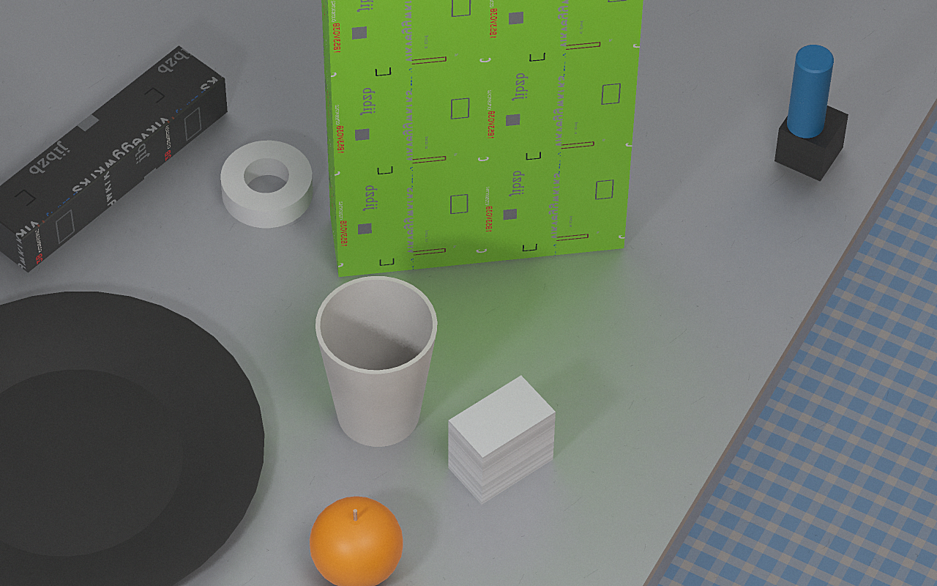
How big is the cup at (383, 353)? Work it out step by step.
Real size ≈ 11.6 cm
Opposite edges: (364, 277), (405, 438)
Size in the image = √((405 - 364)² + (438 - 277)²) = 166 px
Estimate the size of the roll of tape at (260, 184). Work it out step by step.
Real size ≈ 6.4 cm
Opposite edges: (221, 184), (312, 184)
Size in the image = 312 - 221 = 91 px
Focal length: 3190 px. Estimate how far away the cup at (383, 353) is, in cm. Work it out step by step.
Depth = focal length · real size / size in the image = 3190 · 11.6 / 166 = 222.9 cm
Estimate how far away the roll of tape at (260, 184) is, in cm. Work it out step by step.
Depth = focal length · real size / size in the image = 3190 · 6.4 / 91 = 224.4 cm
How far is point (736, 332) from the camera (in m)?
2.200
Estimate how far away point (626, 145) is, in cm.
215.1
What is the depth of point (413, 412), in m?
2.121
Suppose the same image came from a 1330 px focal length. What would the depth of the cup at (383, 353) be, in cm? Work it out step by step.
Depth = focal length · real size / size in the image = 1330 · 11.6 / 166 = 92.9 cm
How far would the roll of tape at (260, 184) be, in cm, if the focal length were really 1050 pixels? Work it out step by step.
Depth = focal length · real size / size in the image = 1050 · 6.4 / 91 = 73.8 cm
